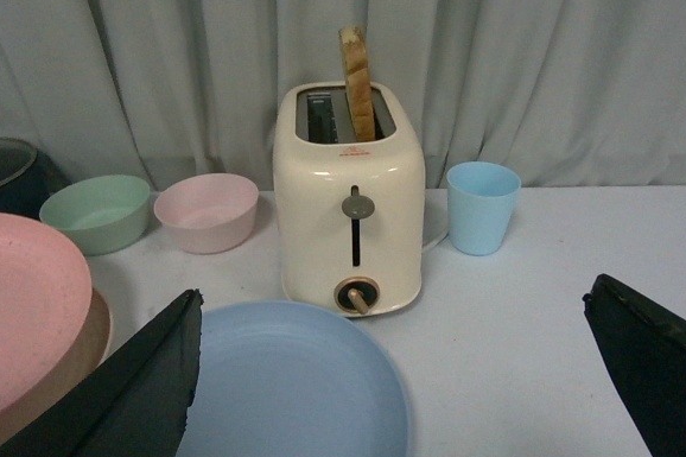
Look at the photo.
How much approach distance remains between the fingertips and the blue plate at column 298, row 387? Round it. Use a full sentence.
Ignoring sideways offset, the blue plate at column 298, row 387 is ahead of the fingertips along the approach axis by 0.17 m.
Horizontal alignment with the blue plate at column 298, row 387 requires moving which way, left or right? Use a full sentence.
From the hand's current position, the blue plate at column 298, row 387 is to the left.
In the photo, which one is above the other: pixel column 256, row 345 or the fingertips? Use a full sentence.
In the photo, the fingertips are above pixel column 256, row 345.
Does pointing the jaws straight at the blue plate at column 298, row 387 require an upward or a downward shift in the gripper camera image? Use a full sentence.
In this camera frame, the fingers aim at the blue plate at column 298, row 387 once they move down.
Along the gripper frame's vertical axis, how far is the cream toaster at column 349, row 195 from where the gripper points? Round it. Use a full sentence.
The TCP, moving up or down in the end effector's frame to center on the cream toaster at column 349, row 195, needs to go 0.12 m down.
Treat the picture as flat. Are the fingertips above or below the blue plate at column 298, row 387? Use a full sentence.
In the picture, the fingertips are above the blue plate at column 298, row 387.
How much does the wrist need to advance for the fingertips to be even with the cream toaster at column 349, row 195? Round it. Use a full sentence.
The forward distance from the fingertips along the approach axis to the cream toaster at column 349, row 195 is 0.24 m.
